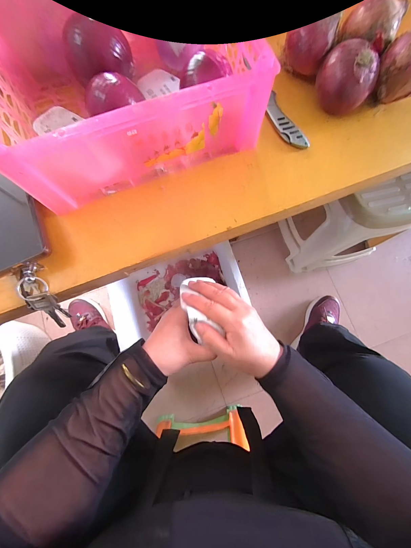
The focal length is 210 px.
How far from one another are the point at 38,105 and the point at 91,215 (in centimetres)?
19.5

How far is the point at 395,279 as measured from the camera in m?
0.791

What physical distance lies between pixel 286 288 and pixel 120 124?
68.4 cm

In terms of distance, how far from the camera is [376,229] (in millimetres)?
515

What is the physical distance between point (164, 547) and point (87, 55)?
47.9cm

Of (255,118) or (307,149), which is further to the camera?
(307,149)

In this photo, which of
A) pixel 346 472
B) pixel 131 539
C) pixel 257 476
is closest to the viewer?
pixel 131 539

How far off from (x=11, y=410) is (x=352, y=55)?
2.019ft

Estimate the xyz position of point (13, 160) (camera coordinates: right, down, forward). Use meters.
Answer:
(-0.181, -0.106, 0.201)

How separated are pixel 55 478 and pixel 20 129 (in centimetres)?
38.4

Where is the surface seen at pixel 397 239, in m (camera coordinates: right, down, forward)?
(0.702, -0.125, 0.780)

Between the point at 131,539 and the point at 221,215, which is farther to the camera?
the point at 221,215

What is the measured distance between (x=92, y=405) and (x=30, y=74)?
0.447 metres

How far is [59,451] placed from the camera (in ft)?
0.711

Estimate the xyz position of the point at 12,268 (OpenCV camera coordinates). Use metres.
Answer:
(-0.222, -0.006, 0.246)

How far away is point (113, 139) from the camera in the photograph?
226mm

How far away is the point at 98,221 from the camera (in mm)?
286

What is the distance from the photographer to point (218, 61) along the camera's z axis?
23.9 cm

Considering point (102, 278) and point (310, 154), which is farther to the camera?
point (310, 154)

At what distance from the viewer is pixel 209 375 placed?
70.9cm

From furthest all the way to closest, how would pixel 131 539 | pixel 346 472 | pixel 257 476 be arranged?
pixel 257 476 → pixel 346 472 → pixel 131 539

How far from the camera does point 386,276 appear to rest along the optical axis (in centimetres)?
78.1

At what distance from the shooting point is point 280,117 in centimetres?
30.8
